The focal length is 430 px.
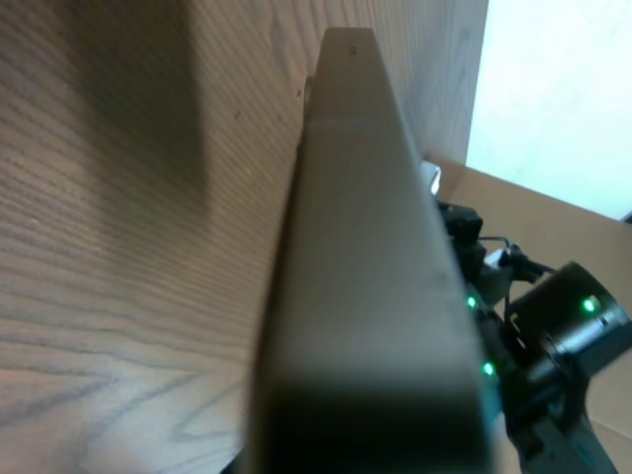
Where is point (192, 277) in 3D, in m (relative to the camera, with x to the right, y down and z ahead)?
(-0.069, 0.023, 0.244)

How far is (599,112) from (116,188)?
0.708 meters

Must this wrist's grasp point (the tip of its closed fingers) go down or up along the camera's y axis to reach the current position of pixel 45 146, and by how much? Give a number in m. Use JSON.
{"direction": "up", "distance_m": 0.063}

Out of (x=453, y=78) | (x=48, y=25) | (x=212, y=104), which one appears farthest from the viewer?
(x=453, y=78)

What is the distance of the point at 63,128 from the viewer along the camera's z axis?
143mm

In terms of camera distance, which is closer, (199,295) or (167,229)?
(167,229)

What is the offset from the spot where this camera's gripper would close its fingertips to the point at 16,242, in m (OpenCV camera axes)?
(-0.104, -0.032, 0.051)

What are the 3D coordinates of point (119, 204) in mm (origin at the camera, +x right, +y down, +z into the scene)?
(-79, -13, 177)

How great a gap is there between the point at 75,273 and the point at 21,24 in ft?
0.297

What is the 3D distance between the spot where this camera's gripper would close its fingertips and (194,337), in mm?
199

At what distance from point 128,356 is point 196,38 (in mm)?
158

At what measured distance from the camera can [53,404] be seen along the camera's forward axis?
0.194 m

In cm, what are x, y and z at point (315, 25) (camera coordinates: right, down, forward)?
(0.0, -11.7, 23.6)

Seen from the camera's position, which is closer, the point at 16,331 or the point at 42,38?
the point at 42,38

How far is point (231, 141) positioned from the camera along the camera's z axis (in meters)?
0.219

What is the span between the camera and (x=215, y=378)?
0.328m

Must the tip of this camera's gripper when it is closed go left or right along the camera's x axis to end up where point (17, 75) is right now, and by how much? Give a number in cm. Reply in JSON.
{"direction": "left", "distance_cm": 8.9}

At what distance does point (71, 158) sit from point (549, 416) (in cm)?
30.9

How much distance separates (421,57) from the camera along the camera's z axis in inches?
16.42

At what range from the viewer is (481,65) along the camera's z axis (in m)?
0.668

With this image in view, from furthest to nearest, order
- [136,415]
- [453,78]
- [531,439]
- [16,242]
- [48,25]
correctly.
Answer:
[453,78] → [531,439] → [136,415] → [16,242] → [48,25]

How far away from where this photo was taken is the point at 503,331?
310mm

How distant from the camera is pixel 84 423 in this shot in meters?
0.219

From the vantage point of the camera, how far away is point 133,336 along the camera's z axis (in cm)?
22.2

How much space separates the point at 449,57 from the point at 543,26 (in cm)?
15.2

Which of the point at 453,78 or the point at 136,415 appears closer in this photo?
the point at 136,415

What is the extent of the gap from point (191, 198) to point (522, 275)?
326 millimetres
